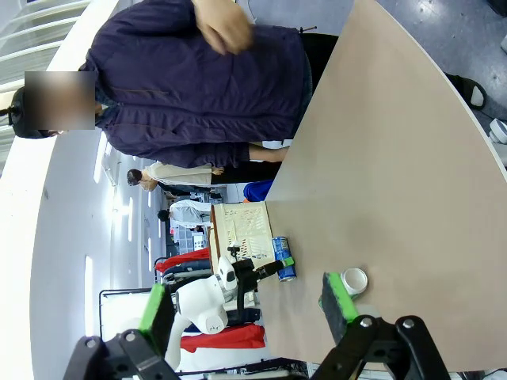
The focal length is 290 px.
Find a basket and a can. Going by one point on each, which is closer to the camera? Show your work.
Basket: at (242, 223), depth: about 102.3 cm
Can: at (280, 245), depth: about 84.7 cm
Comparison: 84.7 < 102.3
Closer: can
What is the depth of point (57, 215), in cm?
257.1
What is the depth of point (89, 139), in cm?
377.7
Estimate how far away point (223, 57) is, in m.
0.638
